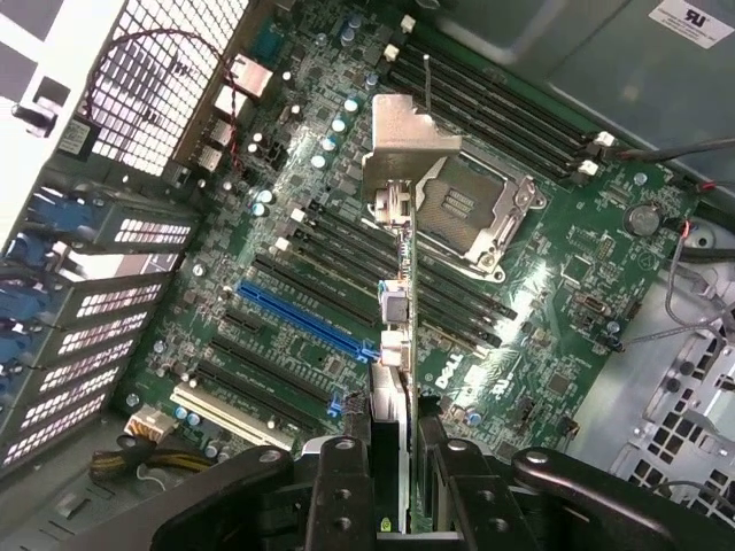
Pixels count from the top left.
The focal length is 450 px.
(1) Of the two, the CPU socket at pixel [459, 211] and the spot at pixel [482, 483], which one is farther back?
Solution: the CPU socket at pixel [459, 211]
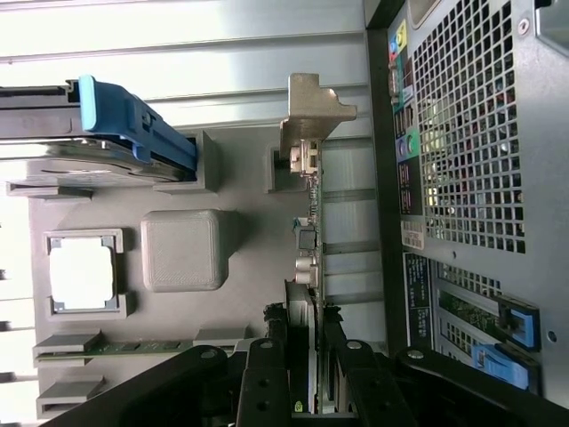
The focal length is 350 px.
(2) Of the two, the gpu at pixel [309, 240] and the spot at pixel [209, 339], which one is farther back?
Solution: the spot at pixel [209, 339]
